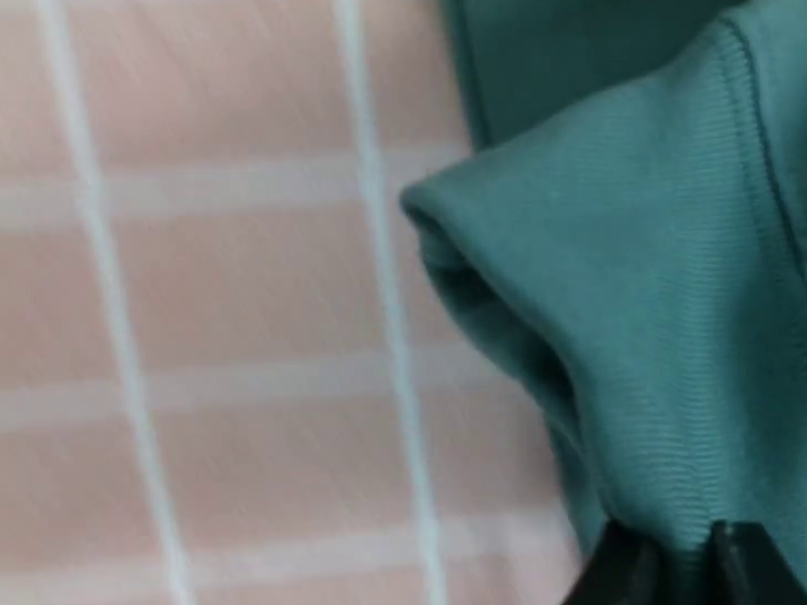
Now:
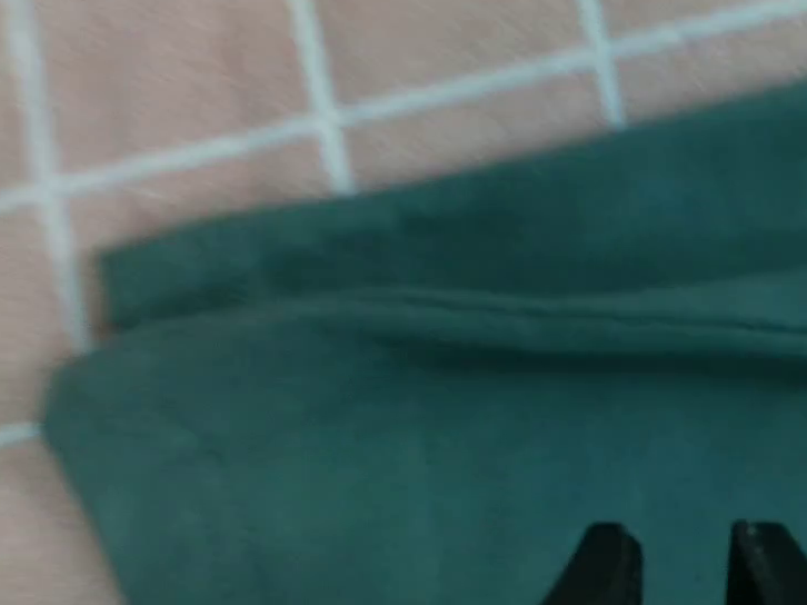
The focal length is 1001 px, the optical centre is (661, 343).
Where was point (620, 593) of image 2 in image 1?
on the gripper
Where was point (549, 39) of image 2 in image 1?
out of view
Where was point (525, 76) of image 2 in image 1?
out of view
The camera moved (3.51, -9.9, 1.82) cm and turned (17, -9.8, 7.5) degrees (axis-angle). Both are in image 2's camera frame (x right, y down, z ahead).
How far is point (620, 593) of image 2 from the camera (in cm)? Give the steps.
In image 1: it moves with the camera, so can't triangulate
Depth ~ 9.7 cm
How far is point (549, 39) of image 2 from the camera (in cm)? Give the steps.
In image 1: out of view, so can't triangulate
Depth ~ 17.7 cm
